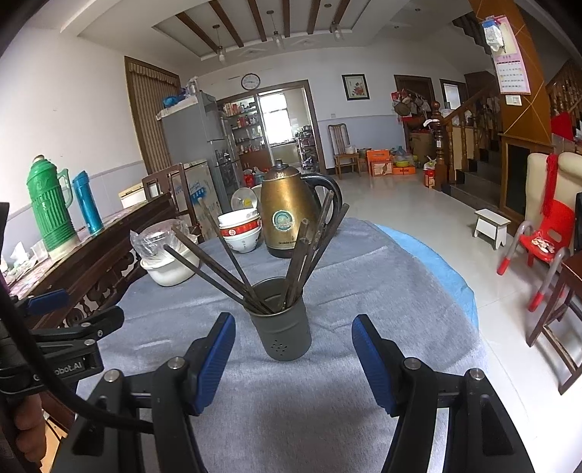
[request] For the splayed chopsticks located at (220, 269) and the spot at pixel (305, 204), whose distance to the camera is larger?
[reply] the spot at pixel (305, 204)
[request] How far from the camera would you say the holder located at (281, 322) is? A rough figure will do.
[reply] 27 cm
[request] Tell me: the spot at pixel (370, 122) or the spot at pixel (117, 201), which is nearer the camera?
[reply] the spot at pixel (117, 201)
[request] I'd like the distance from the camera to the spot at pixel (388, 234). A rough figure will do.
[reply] 60 cm
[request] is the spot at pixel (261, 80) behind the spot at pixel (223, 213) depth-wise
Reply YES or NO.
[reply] YES
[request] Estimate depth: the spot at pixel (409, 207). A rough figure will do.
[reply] 237 cm
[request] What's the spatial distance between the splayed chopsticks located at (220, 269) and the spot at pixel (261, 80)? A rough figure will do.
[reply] 476 cm
